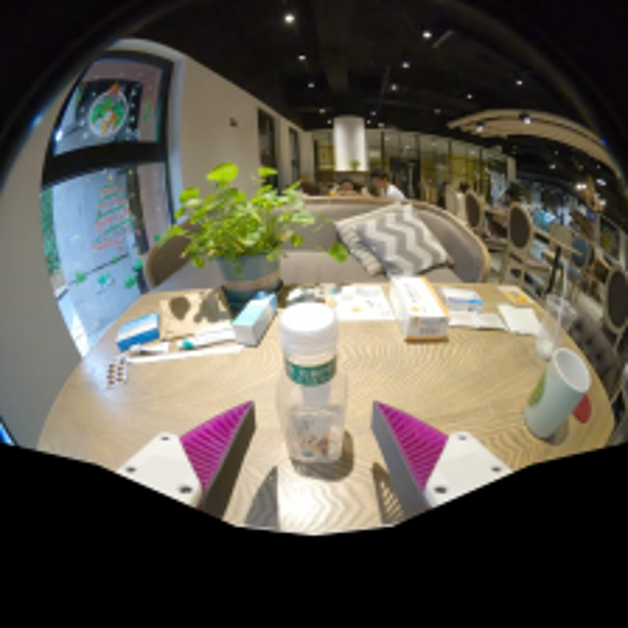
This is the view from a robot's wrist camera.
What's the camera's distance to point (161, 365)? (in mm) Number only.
350
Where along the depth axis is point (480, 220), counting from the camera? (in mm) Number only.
2139
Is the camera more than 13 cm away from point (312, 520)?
Yes.
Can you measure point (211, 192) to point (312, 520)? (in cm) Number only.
232.9
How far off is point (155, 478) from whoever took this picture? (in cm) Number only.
6.1
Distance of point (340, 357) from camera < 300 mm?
No.
